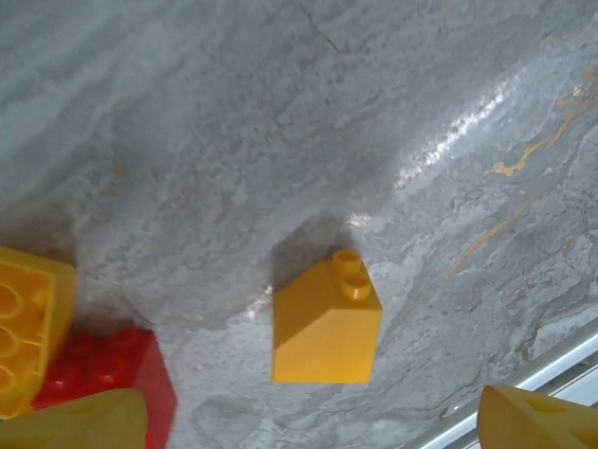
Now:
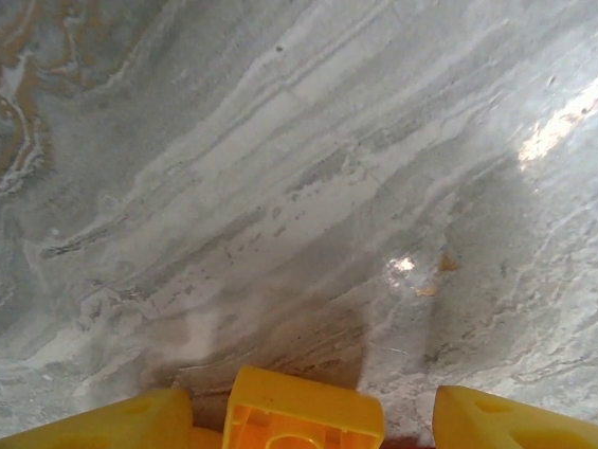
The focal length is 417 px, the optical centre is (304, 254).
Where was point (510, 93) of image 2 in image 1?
[130, 54]
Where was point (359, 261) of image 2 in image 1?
[57, 164]
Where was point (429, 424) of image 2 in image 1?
[136, 308]
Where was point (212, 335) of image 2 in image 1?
out of view
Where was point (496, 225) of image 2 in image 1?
[143, 142]
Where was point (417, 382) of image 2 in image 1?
[119, 269]
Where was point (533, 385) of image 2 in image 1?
[200, 271]
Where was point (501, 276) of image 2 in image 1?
[156, 181]
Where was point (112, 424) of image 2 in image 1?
on the gripper
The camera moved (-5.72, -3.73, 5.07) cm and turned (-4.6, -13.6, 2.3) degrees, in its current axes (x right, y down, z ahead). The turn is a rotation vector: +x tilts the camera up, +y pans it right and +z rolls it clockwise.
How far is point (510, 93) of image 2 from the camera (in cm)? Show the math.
In image 1: (130, 54)
Lens distortion: small
With the camera's turn undone = (130, 54) rotated by (4.6, 13.6, -2.3) degrees = (225, 32)
Shift in x = 225 - 510 = -285 px
Pixels from centre = 225 - 304 = -79 px
Depth = (focal length × move right - pixels from centre × move ahead) / shift = (417 × (-5.72) - (-79) × 5.07) / (-285) = (-2385.24 - (-400.53)) / (-285) = -1984.71 / (-285) = 7.0 cm
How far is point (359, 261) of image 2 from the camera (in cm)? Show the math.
In image 1: (57, 164)
Lens distortion: small
With the camera's turn undone = (57, 164) rotated by (4.6, 13.6, -2.3) degrees = (169, 147)
Shift in x = 169 - 359 = -190 px
Pixels from centre = 169 - 304 = -135 px
Depth = (focal length × move right - pixels from centre × move ahead) / shift = (417 × (-5.72) - (-135) × 5.07) / (-190) = (-2385.24 - (-684.45)) / (-190) = -1700.79 / (-190) = 9.0 cm
